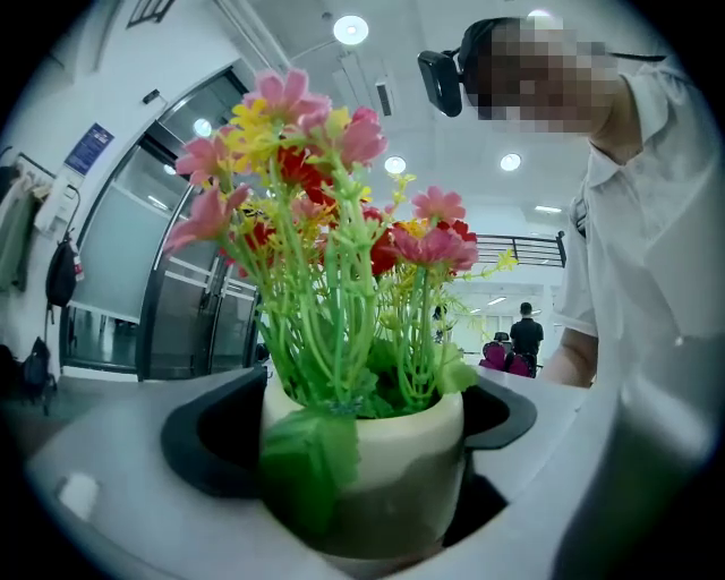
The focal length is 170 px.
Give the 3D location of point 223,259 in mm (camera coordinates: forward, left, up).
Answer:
(1970, 1894, 351)

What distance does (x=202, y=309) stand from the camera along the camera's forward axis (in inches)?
67.08

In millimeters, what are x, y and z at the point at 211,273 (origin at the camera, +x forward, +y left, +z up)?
(1809, 1959, 156)

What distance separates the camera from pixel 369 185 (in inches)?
170.84

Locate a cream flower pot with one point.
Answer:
(381,453)

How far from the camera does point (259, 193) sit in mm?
2442

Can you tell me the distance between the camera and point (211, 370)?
1737 mm

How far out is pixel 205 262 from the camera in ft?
5.677

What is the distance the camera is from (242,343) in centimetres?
226.6

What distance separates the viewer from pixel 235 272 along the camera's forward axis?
2145 millimetres

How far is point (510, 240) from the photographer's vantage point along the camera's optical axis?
129.47 inches
